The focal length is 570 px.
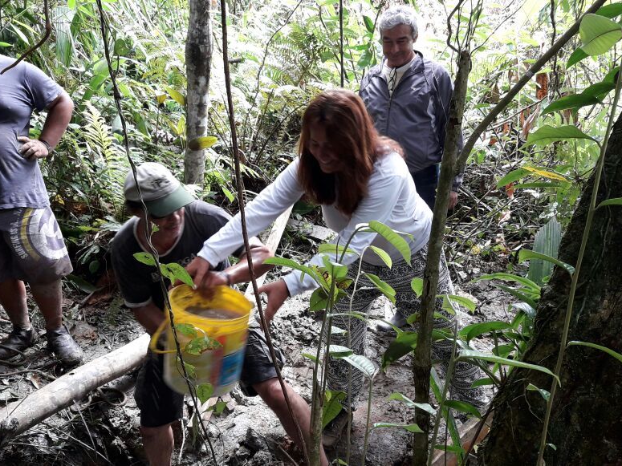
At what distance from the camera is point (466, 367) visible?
8.97ft

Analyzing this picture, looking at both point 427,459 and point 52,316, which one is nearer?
point 427,459

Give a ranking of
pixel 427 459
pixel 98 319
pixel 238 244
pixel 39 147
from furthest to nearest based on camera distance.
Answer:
pixel 98 319, pixel 39 147, pixel 238 244, pixel 427 459

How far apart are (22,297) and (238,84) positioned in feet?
11.3

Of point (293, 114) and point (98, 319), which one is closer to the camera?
point (98, 319)

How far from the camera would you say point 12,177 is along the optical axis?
9.84 feet

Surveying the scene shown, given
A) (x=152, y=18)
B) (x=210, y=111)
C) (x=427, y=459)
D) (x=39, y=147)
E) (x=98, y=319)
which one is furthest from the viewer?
(x=152, y=18)

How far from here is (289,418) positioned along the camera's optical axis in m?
2.37

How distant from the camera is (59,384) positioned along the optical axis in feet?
8.82

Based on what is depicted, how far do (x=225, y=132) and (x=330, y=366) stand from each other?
313 centimetres

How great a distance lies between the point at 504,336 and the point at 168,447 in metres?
1.49

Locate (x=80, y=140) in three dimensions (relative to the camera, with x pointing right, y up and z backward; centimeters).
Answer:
(-191, 76, -463)

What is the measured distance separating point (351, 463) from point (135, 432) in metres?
1.14

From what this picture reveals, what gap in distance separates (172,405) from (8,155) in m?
1.65

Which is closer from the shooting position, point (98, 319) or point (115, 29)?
point (98, 319)

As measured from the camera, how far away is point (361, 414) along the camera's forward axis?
3148 mm

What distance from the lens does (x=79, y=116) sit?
4.66m

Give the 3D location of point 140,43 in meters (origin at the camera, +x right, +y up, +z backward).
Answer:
(-1.57, 1.75, -5.19)

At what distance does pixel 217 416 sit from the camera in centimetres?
307

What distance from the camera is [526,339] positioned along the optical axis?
1776 mm

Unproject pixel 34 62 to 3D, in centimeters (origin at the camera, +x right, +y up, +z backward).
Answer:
(-236, 145, -475)

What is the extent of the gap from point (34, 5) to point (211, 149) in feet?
6.81

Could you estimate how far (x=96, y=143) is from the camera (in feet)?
14.1
